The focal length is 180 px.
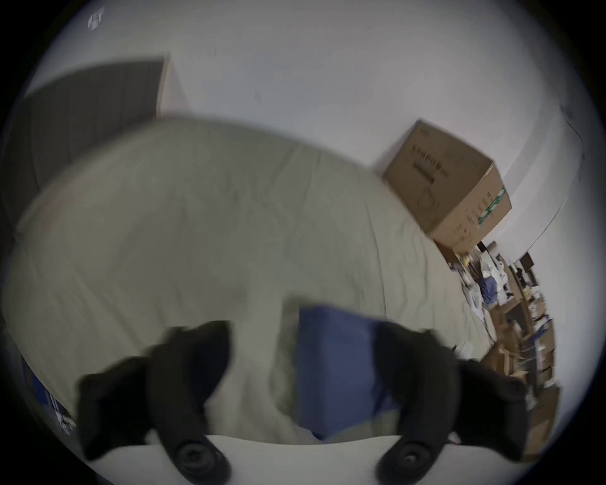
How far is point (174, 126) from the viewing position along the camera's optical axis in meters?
0.525

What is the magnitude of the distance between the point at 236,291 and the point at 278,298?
0.061m

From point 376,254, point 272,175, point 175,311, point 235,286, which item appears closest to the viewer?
point 175,311

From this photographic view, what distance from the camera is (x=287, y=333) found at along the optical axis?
0.223 meters

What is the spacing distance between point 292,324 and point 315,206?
304mm

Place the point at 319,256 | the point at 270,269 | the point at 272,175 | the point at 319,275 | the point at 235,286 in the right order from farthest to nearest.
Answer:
1. the point at 272,175
2. the point at 319,256
3. the point at 319,275
4. the point at 270,269
5. the point at 235,286

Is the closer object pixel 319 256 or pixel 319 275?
pixel 319 275

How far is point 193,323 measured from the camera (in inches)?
7.05

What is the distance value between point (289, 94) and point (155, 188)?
82.9 cm

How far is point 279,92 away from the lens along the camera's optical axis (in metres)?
0.712

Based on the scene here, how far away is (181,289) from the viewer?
0.198 m

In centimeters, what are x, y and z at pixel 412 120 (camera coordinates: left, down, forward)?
(-68.9, -77.3, 81.5)

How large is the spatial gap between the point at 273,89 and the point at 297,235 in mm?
861

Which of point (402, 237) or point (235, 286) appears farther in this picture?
point (402, 237)

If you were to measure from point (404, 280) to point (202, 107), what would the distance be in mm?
1205

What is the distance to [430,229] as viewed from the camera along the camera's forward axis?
2.311ft

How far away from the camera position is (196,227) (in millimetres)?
271

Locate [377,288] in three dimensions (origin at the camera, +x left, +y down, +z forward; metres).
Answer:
(-0.154, 0.094, 0.348)

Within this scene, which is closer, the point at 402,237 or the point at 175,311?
the point at 175,311

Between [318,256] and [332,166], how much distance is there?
1.837 ft

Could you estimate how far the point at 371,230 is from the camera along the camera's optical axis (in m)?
0.492

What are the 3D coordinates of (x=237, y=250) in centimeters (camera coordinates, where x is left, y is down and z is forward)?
(10.6, 1.2, 27.7)

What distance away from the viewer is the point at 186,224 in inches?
10.44
